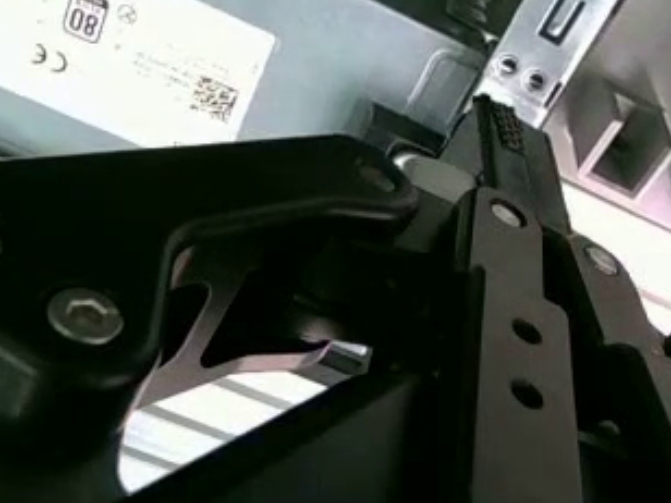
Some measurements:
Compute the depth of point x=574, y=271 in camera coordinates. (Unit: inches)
4.6 inches
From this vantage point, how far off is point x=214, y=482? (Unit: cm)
7.0 centimetres
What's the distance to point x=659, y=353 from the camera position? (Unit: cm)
10.6 centimetres
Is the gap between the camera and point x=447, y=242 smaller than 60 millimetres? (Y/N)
N
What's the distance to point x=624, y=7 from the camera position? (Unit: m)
0.335 metres
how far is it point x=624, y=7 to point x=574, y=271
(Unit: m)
0.255 metres
